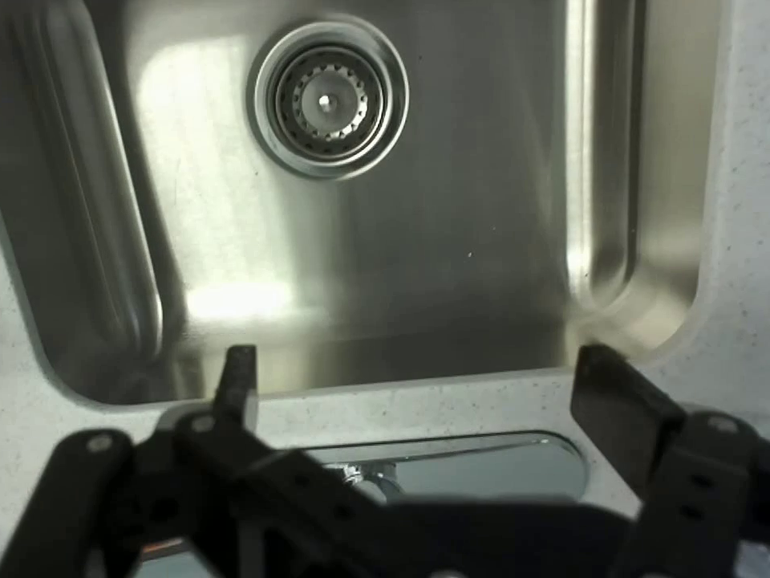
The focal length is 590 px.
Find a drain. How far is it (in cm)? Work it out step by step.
Pixel: (330, 77)
Edge pixels: (251, 99), (407, 99)
Apparent size = 407 - 251 = 156 px
Physical size: about 11.8 cm
Distance from the camera = focal length * physical size / apparent size = 590 * 11.8 / 156 = 44.6 cm
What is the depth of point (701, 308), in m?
0.318
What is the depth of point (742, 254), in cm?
30.4
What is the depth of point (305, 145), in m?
0.465
